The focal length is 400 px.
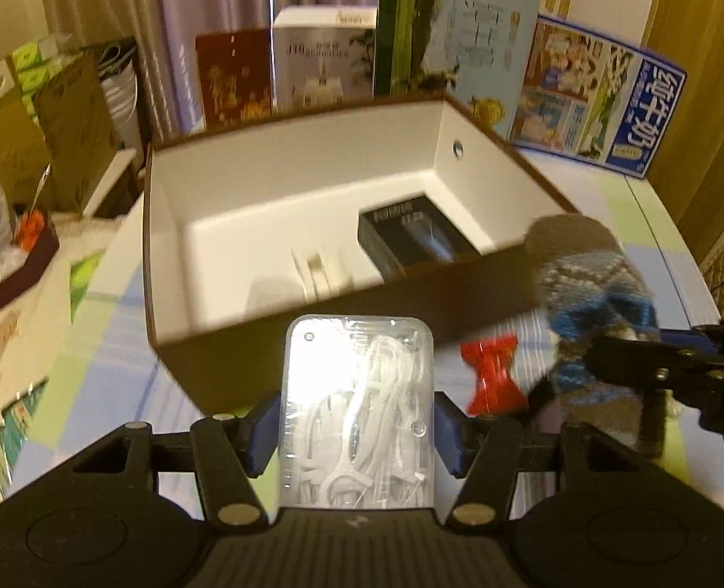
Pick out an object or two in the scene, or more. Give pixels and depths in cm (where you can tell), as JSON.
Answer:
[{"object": "red candy-shaped wrapper", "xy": [491, 374], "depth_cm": 30.5}, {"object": "black carton", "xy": [410, 230], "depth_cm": 37.7}, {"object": "brown box", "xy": [174, 282]}, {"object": "blue milk box", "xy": [598, 100], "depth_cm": 48.3}, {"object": "sock", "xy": [591, 282], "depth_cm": 14.7}]

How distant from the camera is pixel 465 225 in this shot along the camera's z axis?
454mm

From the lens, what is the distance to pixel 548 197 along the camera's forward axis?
1.082 ft

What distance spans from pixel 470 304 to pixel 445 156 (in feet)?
0.81

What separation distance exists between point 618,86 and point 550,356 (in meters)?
0.44

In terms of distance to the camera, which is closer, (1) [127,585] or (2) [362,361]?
(1) [127,585]

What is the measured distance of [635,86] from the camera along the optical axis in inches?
17.52

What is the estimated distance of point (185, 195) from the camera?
0.40m

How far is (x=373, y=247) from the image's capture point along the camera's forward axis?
390 mm

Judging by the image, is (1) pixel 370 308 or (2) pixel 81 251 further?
(2) pixel 81 251

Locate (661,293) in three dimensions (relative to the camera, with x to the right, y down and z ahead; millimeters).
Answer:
(382, -3, 406)

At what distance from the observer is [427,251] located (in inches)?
14.17

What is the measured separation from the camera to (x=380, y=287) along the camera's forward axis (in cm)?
24.4

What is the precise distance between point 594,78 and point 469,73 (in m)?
0.20

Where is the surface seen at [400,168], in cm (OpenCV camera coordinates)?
(4.9, -16.0, 49.3)

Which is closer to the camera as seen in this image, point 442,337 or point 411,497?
point 411,497

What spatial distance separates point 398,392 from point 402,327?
2.5cm

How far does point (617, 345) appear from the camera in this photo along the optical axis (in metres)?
0.14
